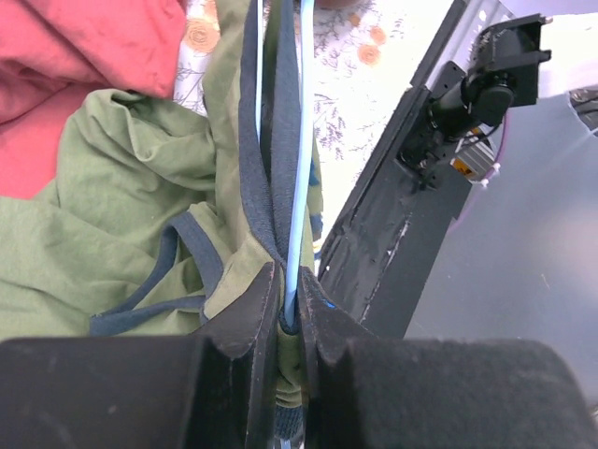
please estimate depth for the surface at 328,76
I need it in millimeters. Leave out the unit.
449
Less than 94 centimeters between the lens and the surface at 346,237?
yes
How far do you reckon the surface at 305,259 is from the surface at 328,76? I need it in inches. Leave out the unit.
14.6
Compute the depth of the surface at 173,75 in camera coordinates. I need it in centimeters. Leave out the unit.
32.5
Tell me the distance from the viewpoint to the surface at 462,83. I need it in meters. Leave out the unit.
0.434
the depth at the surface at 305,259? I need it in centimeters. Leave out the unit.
13.8
